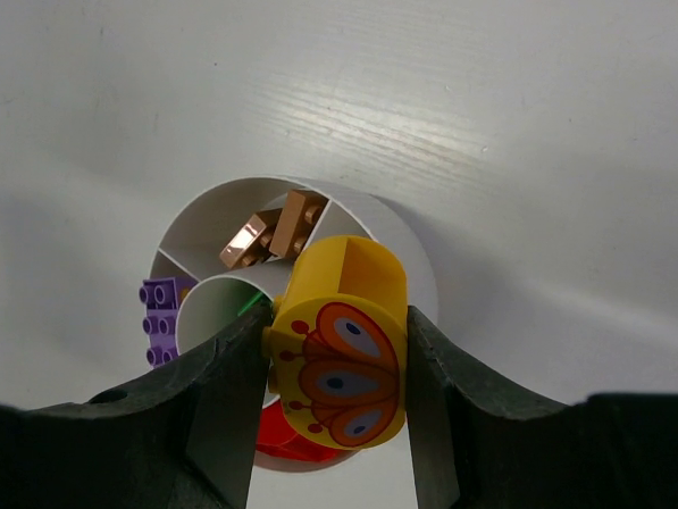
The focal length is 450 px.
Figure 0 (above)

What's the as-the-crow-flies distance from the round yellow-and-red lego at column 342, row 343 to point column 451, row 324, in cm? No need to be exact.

About 16 centimeters.

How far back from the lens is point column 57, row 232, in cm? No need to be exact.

About 40 centimeters from the camera.

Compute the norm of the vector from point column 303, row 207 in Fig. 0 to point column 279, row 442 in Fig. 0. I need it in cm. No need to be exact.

Just about 10 centimeters.

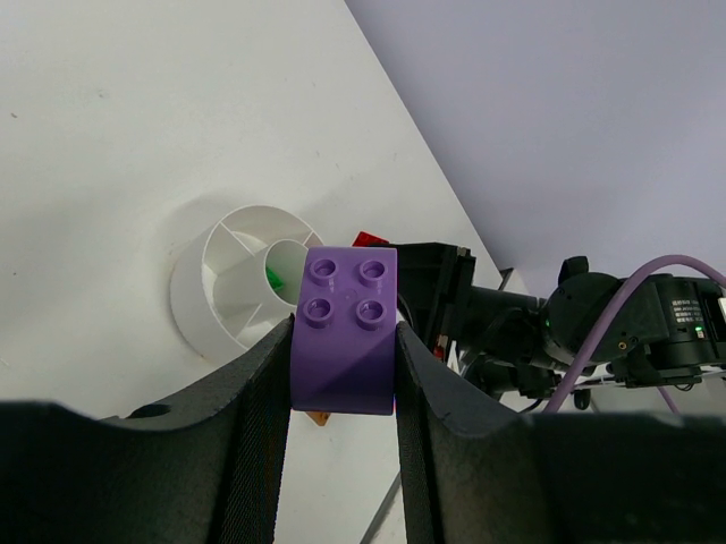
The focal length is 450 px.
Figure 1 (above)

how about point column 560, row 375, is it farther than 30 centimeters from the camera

yep

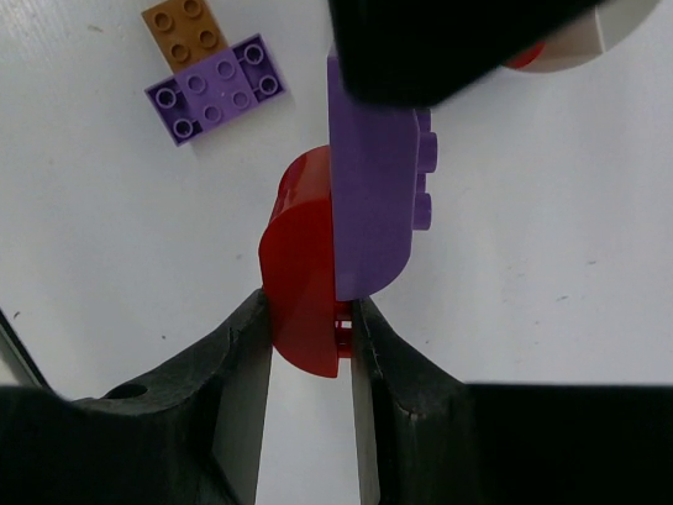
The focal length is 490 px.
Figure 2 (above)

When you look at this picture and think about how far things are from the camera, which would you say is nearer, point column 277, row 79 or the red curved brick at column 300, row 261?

Should be the red curved brick at column 300, row 261.

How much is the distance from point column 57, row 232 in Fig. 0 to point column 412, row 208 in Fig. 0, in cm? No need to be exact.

Around 32 centimeters, point to point.

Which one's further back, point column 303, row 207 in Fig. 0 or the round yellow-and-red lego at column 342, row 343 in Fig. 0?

Point column 303, row 207 in Fig. 0 is farther.

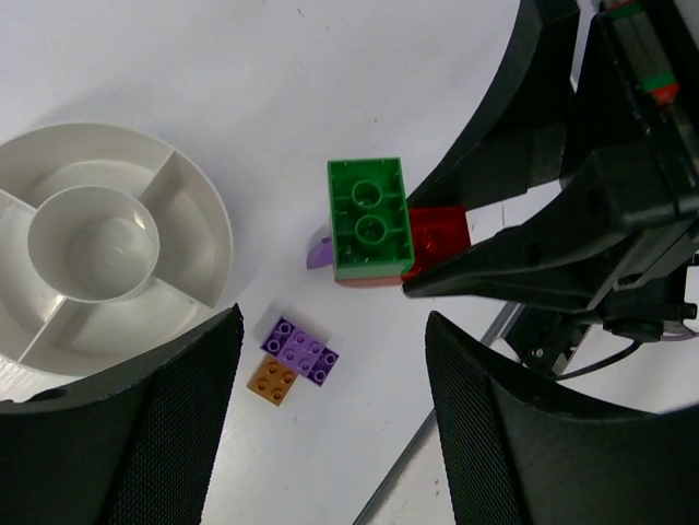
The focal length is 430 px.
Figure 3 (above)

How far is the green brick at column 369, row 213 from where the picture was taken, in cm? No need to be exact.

About 18 centimeters from the camera.

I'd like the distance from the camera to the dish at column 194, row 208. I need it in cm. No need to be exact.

I'd say 33 centimeters.

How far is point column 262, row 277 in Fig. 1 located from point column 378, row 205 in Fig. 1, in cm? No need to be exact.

approx 36 centimeters

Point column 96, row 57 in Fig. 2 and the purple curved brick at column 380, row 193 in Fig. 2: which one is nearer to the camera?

Looks like the purple curved brick at column 380, row 193 in Fig. 2.

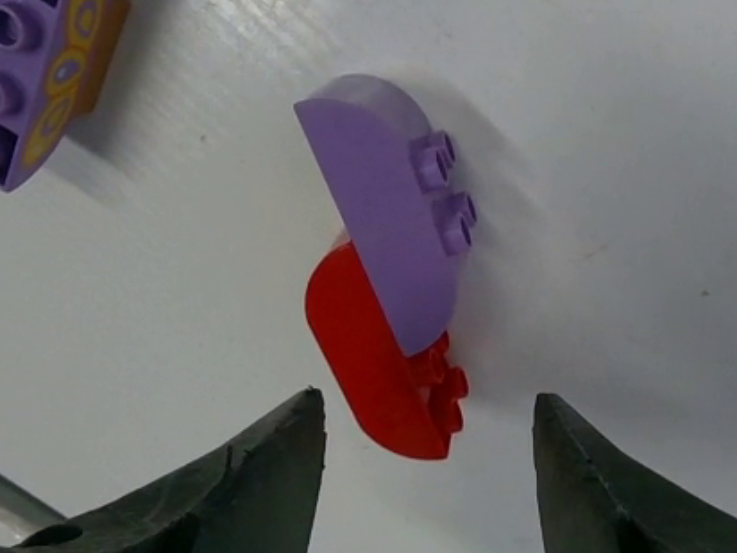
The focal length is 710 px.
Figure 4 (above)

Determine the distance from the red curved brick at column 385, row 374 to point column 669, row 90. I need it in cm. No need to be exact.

About 10 centimeters apart.

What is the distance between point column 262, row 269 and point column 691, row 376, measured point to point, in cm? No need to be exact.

About 13 centimeters, straight-line.

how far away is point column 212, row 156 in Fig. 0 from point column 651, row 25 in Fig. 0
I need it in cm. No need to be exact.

~28 centimeters

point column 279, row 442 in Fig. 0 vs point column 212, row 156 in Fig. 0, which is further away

My answer is point column 212, row 156 in Fig. 0.

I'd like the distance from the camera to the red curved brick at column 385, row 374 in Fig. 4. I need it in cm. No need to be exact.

Roughly 17 centimeters from the viewpoint.

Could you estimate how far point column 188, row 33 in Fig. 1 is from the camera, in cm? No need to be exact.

Roughly 53 centimeters.

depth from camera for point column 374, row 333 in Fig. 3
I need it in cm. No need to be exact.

About 41 centimeters.

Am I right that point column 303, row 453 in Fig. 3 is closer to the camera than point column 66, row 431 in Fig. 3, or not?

nope

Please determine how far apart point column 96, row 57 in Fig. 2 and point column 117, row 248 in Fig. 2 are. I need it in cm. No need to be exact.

It comes to 11 centimeters.

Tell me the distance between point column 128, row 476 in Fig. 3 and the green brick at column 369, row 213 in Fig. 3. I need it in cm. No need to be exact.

My estimate is 13 centimeters.

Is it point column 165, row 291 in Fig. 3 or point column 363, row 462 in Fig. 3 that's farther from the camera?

Farther: point column 363, row 462 in Fig. 3

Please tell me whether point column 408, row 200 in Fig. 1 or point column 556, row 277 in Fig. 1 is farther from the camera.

Point column 556, row 277 in Fig. 1.

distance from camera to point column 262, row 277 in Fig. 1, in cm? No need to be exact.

Its depth is about 37 centimeters.

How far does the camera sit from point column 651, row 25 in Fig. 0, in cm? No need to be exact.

About 22 centimeters from the camera.

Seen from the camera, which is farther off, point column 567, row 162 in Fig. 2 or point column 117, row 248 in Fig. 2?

Farther: point column 567, row 162 in Fig. 2

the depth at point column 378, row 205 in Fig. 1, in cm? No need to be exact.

70 centimeters from the camera.

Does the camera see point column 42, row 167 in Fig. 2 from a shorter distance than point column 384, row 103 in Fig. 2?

nope

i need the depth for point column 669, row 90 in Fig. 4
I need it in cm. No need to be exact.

Looks like 16 centimeters.

